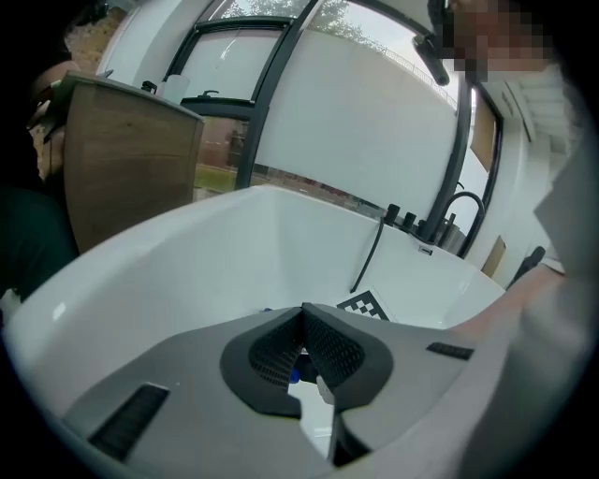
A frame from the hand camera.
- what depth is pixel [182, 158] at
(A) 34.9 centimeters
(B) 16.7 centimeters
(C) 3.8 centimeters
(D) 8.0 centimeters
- A
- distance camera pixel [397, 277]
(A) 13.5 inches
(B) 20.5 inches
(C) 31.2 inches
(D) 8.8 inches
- B
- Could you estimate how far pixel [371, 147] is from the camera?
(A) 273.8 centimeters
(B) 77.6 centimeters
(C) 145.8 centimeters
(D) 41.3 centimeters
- B
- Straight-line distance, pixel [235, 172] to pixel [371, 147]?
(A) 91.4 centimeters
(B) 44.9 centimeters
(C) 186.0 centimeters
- A
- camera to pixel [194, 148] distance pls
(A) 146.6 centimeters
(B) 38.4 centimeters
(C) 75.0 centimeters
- B
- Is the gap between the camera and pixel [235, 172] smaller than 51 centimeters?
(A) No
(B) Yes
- A
